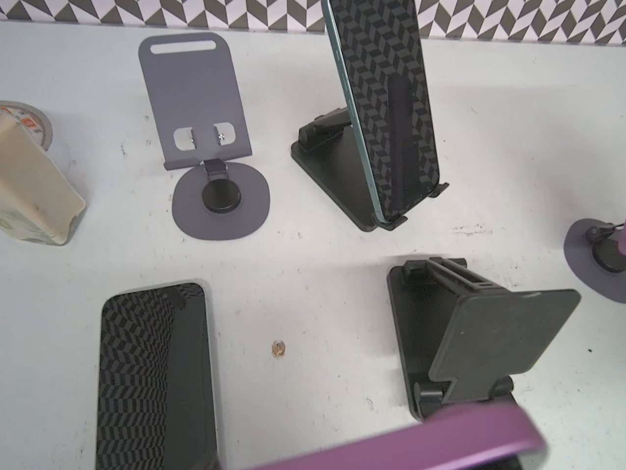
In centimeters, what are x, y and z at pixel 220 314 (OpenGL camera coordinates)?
(-7.1, -6.0, -25.5)

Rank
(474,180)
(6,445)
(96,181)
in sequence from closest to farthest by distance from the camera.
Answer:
(6,445)
(96,181)
(474,180)

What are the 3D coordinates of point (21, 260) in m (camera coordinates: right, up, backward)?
(-0.227, -0.021, -0.272)

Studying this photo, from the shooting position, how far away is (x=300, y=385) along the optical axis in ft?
0.754

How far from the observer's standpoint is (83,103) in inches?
14.32

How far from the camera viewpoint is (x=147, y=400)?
21.5cm

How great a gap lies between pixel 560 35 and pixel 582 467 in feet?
1.830

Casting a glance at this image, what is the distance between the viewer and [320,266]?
28.2 centimetres

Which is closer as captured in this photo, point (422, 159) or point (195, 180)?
point (422, 159)

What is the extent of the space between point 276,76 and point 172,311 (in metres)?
0.286

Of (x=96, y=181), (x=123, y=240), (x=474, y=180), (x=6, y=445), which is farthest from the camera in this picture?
(x=474, y=180)

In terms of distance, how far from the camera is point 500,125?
15.64 inches

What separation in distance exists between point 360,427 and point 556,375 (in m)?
0.166

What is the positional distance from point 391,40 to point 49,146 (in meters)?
0.283

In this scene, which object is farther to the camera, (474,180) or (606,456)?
(474,180)

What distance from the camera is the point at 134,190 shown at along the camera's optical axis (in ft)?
1.024

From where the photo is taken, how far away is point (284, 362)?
0.238 metres

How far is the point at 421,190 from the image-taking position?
0.280 m

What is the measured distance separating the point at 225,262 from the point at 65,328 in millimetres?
121

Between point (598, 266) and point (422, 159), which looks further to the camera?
point (598, 266)

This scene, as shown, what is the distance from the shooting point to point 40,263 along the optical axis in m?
0.271

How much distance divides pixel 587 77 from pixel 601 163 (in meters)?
0.158

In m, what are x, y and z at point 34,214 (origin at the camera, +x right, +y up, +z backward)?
(-0.193, 0.010, -0.245)
